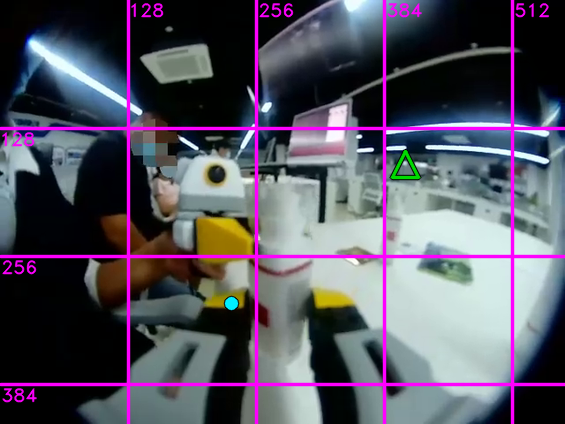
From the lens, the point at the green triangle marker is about 4.06 m away.
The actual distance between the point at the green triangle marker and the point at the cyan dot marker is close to 5.38 m.
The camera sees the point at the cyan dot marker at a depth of 0.09 m.
